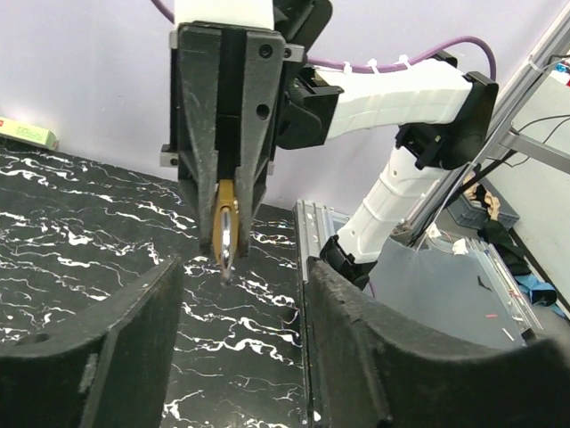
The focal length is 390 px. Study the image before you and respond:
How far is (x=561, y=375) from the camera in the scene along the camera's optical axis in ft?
0.111

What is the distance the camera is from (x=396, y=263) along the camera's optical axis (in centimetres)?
91.5

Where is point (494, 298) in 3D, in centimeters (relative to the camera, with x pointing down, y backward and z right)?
(19.8, -94.6, 49.0)

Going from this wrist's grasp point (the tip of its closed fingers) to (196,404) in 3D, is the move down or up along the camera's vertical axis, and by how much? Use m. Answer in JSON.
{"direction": "down", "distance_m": 0.242}

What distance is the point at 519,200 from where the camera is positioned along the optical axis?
9.480 feet

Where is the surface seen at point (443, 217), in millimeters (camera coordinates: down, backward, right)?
(23, -2738, 1073)

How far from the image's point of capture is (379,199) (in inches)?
22.85

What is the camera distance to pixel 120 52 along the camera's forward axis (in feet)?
2.349

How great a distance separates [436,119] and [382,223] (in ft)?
0.613

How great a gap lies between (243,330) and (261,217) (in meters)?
0.303

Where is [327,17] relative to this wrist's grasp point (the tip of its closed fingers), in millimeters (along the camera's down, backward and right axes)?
(-178, -167, 50)

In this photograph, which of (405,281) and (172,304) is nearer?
(172,304)

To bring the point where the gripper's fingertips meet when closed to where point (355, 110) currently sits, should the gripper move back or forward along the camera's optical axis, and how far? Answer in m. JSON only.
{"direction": "forward", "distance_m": 0.239}

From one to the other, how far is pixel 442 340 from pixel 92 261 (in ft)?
2.152

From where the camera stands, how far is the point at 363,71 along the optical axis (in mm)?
406

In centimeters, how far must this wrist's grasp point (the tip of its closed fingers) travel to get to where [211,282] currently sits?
55.5

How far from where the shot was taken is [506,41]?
748mm

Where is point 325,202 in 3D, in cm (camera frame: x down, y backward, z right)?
(-2.7, -97.1, 9.8)

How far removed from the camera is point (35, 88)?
29.41 inches

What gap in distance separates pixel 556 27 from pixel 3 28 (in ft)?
3.307

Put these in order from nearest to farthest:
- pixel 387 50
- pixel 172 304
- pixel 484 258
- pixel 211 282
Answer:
pixel 172 304
pixel 211 282
pixel 387 50
pixel 484 258

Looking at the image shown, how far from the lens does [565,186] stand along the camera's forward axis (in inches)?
102.33

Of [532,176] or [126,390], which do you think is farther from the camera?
[532,176]

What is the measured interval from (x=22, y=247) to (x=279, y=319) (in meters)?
0.447

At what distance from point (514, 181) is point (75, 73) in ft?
10.041

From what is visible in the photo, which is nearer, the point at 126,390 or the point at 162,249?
the point at 126,390

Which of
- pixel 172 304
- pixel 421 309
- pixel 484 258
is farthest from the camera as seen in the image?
pixel 484 258
